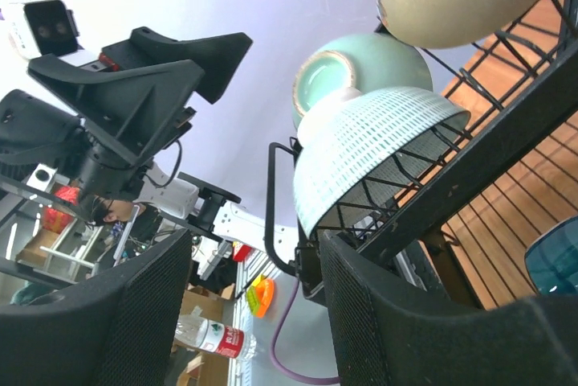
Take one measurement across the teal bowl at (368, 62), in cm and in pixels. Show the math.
True size ≈ 9.9 cm
Edges: (292, 90), (420, 54)
Size in pixels = √((420 − 292)² + (90 − 54)²) = 133 px
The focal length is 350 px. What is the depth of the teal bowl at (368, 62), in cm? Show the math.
Depth = focal length × true size / size in pixels = 350 × 9.9 / 133 = 26.1 cm
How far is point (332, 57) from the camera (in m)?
0.246
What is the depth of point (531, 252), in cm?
23.5
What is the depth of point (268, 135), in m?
0.718
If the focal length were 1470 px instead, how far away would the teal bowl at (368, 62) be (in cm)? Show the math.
Depth = focal length × true size / size in pixels = 1470 × 9.9 / 133 = 109.4 cm
